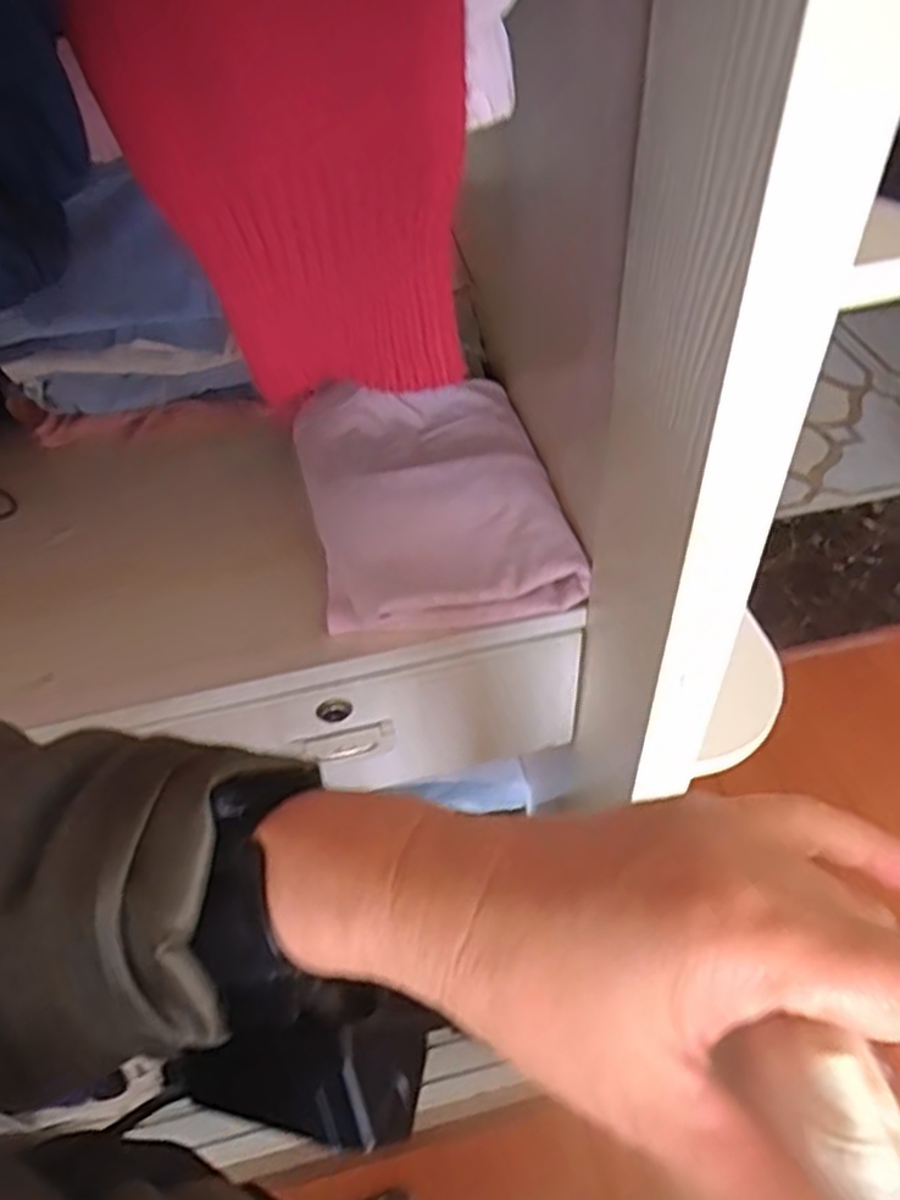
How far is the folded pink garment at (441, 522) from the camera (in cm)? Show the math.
Edges: (304, 405), (588, 596)
Actual size ≈ 23.0 cm
Size in pixels = √((588 − 304)² + (596 − 405)²) = 342 px
Focal length ≈ 830 px
Depth = focal length × actual size / size in pixels = 830 × 23.0 / 342 = 55.8 cm
